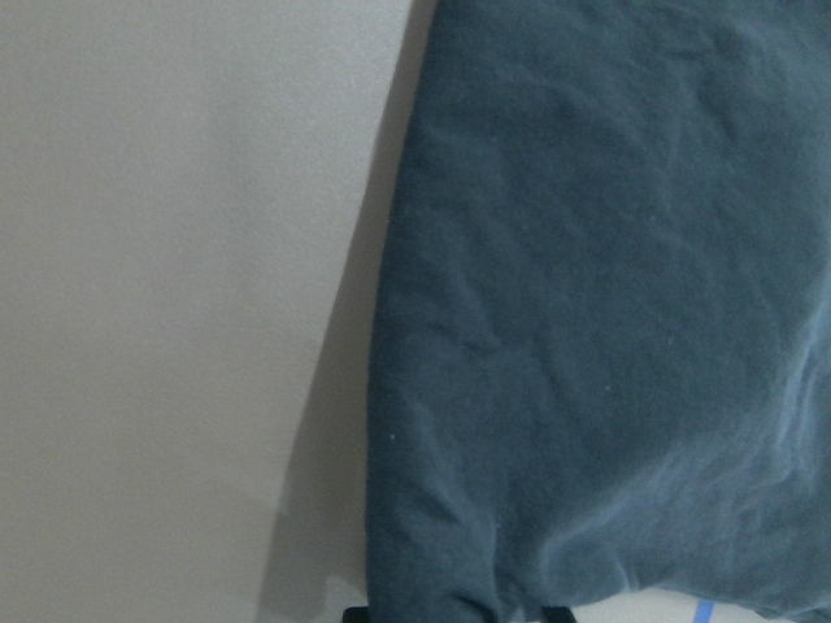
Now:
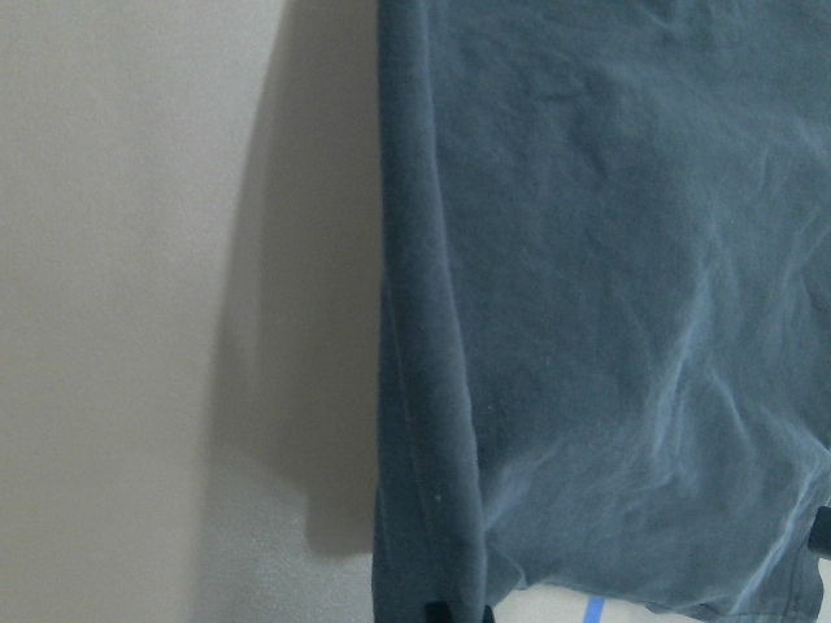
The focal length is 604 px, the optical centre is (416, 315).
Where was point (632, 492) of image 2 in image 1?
[751, 488]
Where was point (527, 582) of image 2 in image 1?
[640, 585]
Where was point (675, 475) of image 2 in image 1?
[795, 470]
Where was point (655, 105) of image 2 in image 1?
[784, 66]
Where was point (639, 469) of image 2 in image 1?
[760, 462]
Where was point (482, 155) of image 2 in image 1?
[610, 113]
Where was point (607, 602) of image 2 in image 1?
[716, 606]
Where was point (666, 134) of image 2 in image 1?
[796, 98]
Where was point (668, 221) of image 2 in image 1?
[797, 192]
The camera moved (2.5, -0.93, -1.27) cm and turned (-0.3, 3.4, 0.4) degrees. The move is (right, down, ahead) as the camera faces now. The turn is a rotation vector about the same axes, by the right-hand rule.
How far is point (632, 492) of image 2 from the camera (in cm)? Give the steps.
Match in image 1: (751, 488)
Lens distortion: small
Corrected for the turn = (751, 488) rotated by (0.3, -3.4, -0.4) degrees = (706, 477)
Disparity in x = 706 - 632 = 74 px
Pixels from centre = 706 - 416 = 290 px
Depth = (focal length * move right - pixels from centre * move ahead) / disparity = (604 * 2.5 - 290 * (-1.27)) / 74 = (1510 - (-368.3)) / 74 = 1878.3 / 74 = 25.4 cm
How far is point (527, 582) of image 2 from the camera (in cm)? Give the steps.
Match in image 1: (640, 585)
Lens distortion: small
Corrected for the turn = (640, 585) rotated by (0.3, -3.4, -0.4) degrees = (601, 574)
Disparity in x = 601 - 527 = 74 px
Pixels from centre = 601 - 416 = 185 px
Depth = (focal length * move right - pixels from centre * move ahead) / disparity = (604 * 2.5 - 185 * (-1.27)) / 74 = (1510 - (-234.95)) / 74 = 1744.95 / 74 = 23.6 cm
